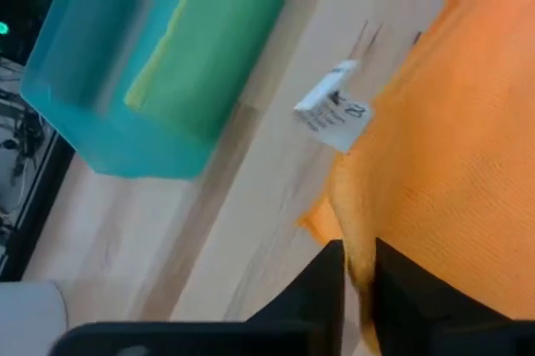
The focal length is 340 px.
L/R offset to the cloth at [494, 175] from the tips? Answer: 6.5 cm to the right.
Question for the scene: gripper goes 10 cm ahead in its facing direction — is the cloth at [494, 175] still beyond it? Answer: Nope.
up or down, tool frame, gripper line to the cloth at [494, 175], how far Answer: 1.3 cm up.
